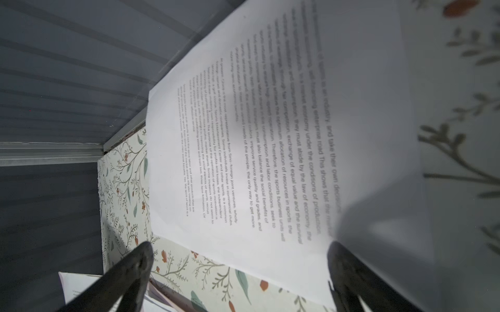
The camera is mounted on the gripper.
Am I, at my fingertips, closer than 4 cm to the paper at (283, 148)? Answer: Nope.
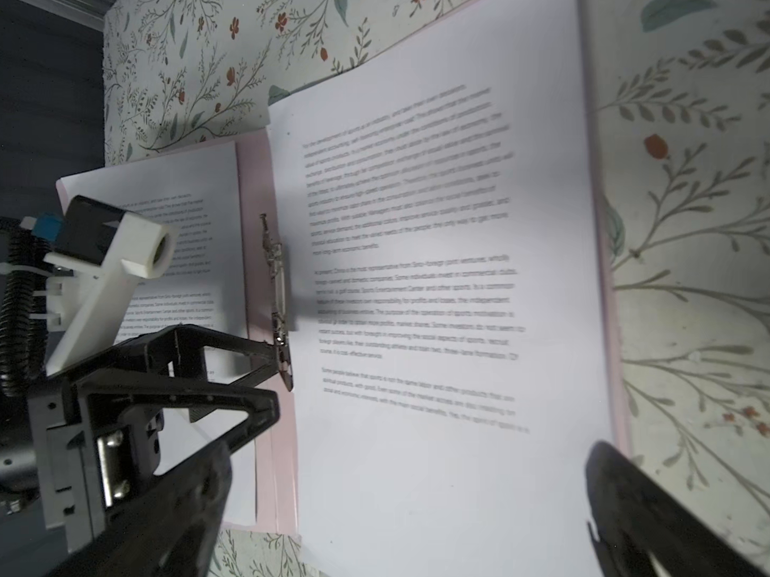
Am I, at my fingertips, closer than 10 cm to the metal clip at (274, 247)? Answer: Nope.
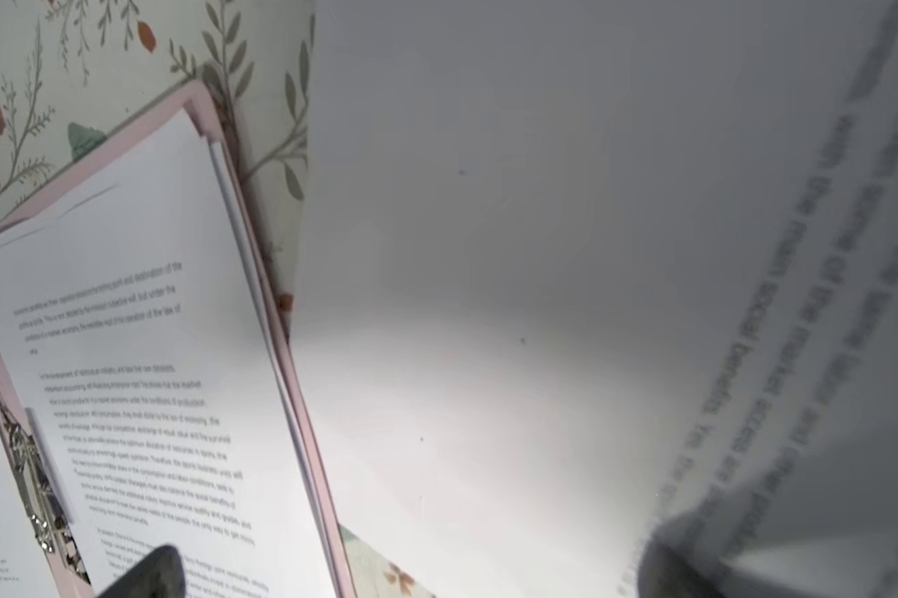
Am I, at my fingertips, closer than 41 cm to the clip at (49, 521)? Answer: Yep.
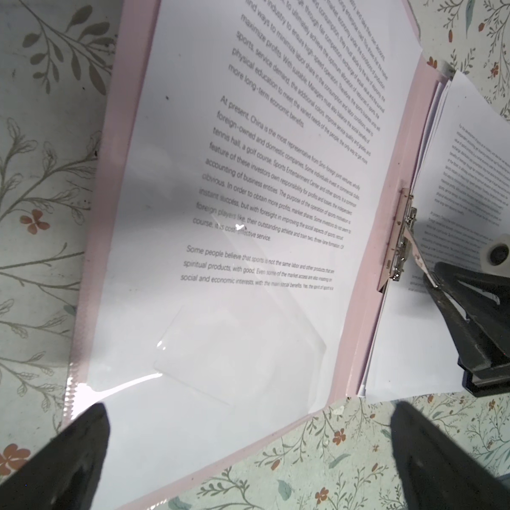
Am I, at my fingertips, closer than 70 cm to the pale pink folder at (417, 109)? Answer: Yep.
